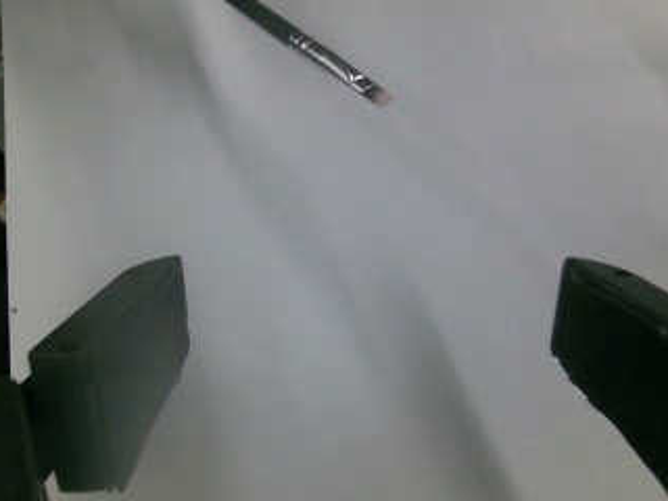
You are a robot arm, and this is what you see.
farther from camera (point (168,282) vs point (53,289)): Point (53,289).
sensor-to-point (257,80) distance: 21.4 cm.
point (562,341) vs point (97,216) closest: Point (562,341).
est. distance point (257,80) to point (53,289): 12.8 cm.
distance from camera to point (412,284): 17.0 cm.
